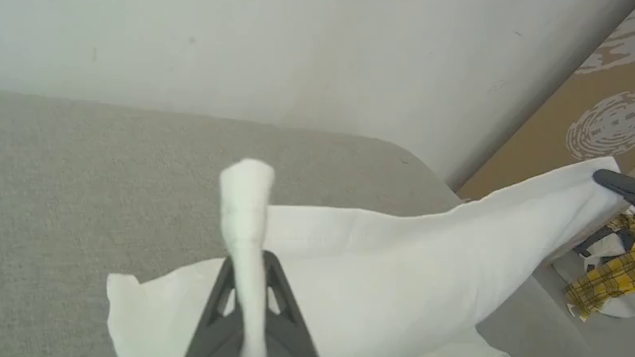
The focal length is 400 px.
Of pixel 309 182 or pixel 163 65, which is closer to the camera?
pixel 309 182

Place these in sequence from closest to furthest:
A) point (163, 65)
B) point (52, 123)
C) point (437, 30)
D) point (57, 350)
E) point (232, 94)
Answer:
point (57, 350)
point (52, 123)
point (163, 65)
point (232, 94)
point (437, 30)

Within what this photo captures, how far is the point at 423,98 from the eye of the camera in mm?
932

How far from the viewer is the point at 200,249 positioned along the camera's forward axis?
12.01 inches

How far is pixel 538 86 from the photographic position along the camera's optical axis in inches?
45.09

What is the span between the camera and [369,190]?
1.685 feet

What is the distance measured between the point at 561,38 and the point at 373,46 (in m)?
0.57

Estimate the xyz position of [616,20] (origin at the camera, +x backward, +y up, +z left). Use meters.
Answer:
(-1.090, 0.397, -0.752)

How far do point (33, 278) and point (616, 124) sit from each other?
3.873 ft

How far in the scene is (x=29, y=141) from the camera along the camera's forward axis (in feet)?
1.02

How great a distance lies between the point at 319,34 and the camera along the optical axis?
2.155 ft

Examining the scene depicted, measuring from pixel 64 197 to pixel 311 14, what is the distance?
18.45 inches

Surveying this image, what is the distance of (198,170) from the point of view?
1.244 feet

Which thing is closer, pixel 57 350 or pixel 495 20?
pixel 57 350

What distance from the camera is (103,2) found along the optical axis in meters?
0.46

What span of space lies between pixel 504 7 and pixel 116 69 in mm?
733

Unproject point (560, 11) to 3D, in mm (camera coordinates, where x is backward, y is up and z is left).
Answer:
(-939, 363, -526)

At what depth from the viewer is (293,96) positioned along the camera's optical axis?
0.73 metres

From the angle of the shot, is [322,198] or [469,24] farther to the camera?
[469,24]

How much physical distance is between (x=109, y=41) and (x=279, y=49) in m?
0.26

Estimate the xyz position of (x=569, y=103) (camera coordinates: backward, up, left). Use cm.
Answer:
(-105.4, 18.2, -61.5)

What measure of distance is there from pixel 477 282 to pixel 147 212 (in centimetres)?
24.2

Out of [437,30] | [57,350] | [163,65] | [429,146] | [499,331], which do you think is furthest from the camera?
[429,146]
